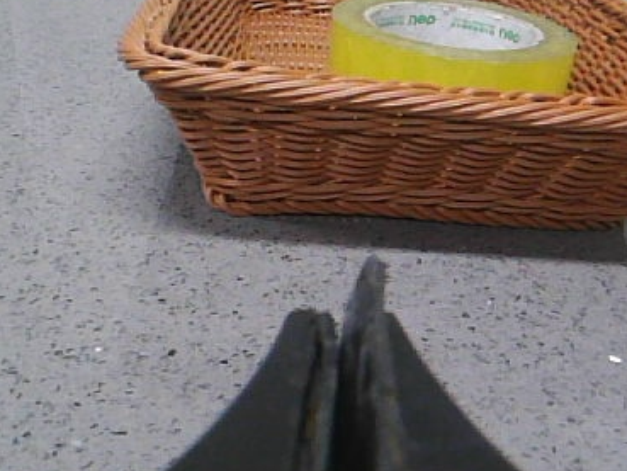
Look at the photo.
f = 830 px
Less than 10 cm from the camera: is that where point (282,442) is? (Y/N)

Y

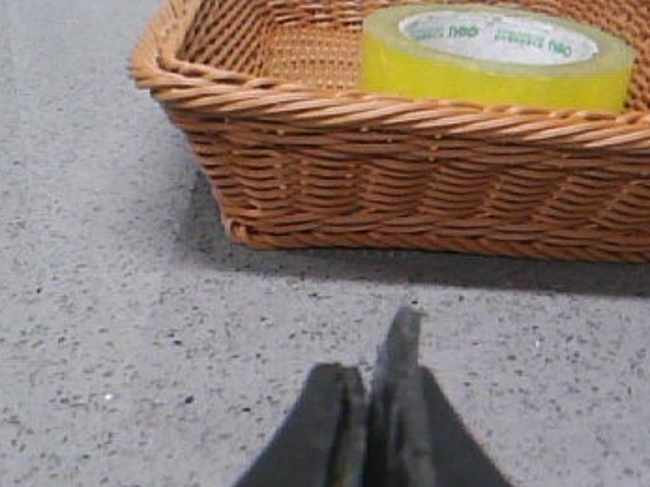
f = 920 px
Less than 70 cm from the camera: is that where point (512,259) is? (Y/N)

Y

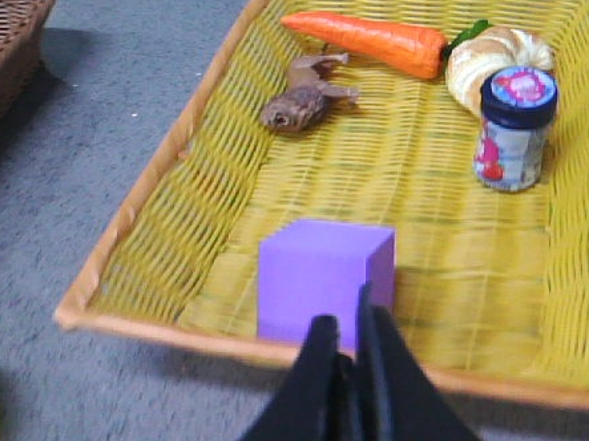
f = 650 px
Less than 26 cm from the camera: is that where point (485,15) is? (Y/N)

N

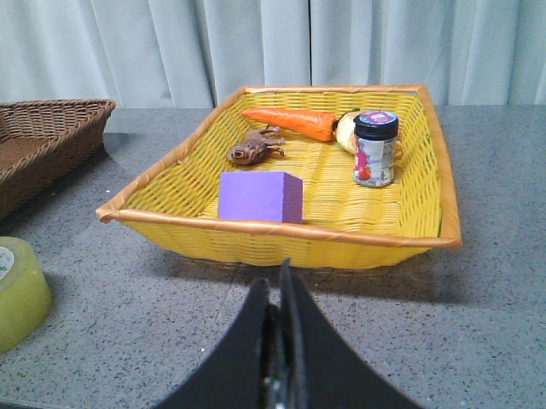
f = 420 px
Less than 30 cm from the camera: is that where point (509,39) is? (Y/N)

N

